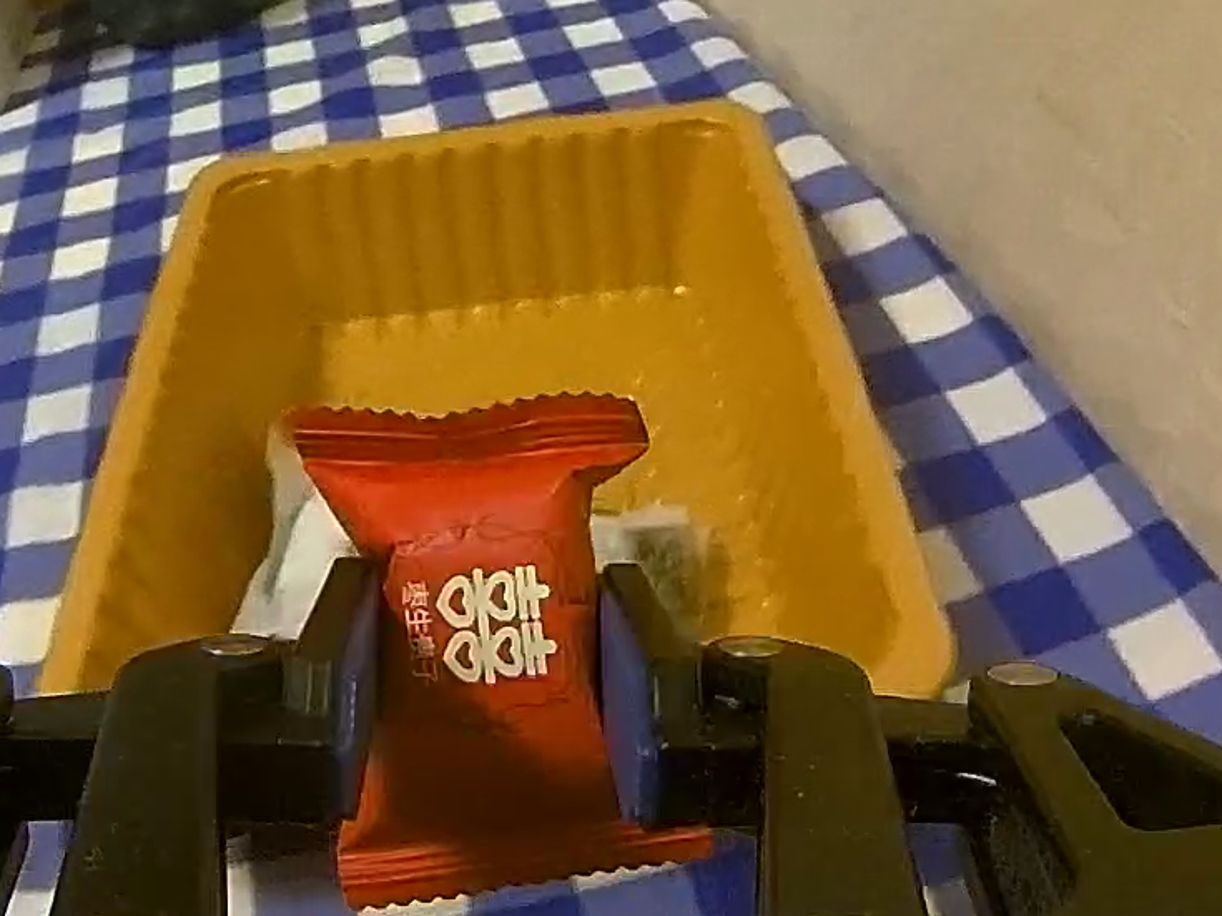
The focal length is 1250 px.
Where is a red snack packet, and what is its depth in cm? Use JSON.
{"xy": [484, 790], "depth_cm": 12.9}
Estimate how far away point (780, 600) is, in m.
0.349
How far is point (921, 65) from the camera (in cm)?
46.4
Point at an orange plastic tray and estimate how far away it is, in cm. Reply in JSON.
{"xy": [622, 250], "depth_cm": 47.4}
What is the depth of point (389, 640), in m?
0.132
